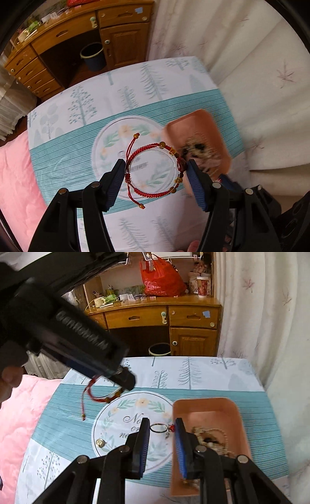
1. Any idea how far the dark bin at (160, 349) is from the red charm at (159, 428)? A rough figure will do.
1133 millimeters
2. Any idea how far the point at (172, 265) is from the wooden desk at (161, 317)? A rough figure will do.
459 millimeters
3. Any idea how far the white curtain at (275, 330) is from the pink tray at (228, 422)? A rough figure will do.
314 millimeters
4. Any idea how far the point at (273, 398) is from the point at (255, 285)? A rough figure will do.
423 millimeters
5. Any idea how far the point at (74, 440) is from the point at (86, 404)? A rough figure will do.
108 millimeters
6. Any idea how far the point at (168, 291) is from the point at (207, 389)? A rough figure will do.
898 millimeters
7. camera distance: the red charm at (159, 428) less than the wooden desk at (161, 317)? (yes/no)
yes
